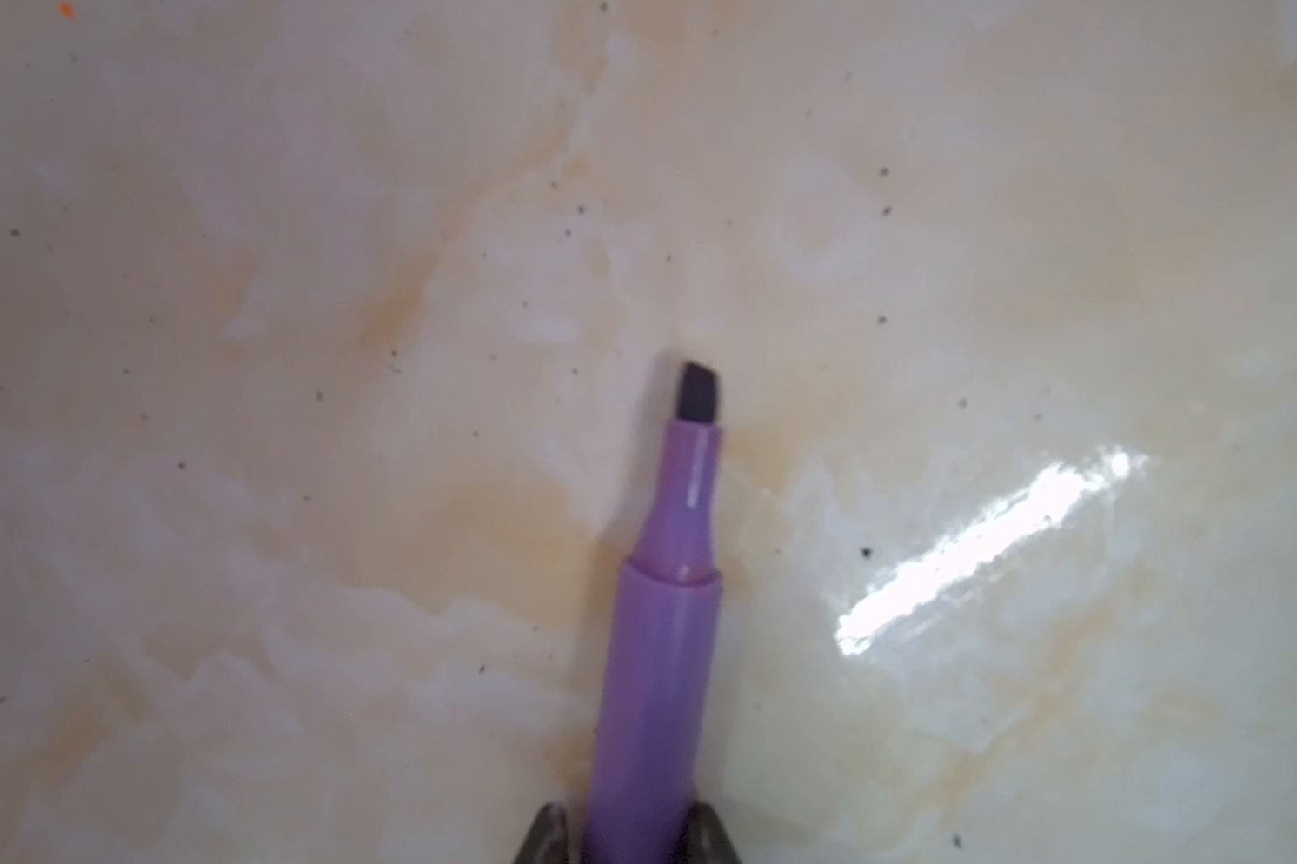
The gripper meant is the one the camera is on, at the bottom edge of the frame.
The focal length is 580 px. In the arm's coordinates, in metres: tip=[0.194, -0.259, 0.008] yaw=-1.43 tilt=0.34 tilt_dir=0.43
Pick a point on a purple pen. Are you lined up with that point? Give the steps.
Purple pen: pixel (656, 672)
Going straight down, the gripper lands at: (615, 843)
Gap right in the image ≈ 0.006 m
Gap up in the image ≈ 0.030 m
Image right, in the arm's axes = (cos(yaw), sin(yaw)) = (cos(-1.43), sin(-1.43)) = (0.140, -0.990)
Image up, in the arm's axes = (-sin(yaw), cos(yaw)) = (0.990, 0.140)
Move = gap right · image right + gap up · image up = 0.006 · (0.140, -0.990) + 0.030 · (0.990, 0.140) = (0.031, -0.002) m
Target = tip + move = (0.194, -0.259) + (0.031, -0.002) = (0.225, -0.261) m
Distance to move = √(0.031² + (-0.002)²) = 0.031 m
Lined up (within 0.02 m)? 0.031 ≥ 0.02, so no
